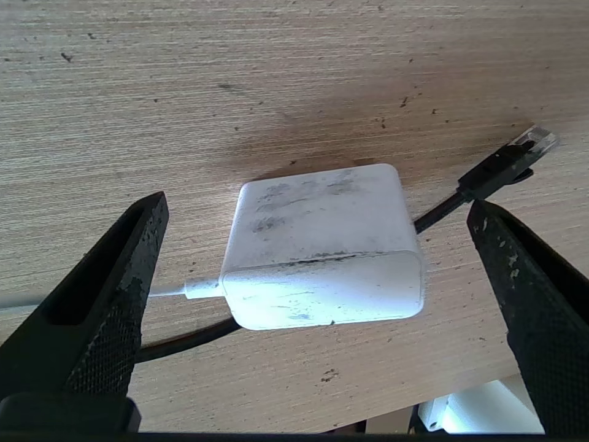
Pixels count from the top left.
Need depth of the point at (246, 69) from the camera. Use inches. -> 4.7 inches
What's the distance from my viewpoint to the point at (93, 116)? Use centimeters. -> 11.5 centimeters
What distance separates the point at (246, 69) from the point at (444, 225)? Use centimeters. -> 11.6 centimeters
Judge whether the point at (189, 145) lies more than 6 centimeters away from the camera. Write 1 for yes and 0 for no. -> 1
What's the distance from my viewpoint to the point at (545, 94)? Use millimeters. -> 161 millimeters
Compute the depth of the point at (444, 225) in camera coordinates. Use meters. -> 0.186 meters
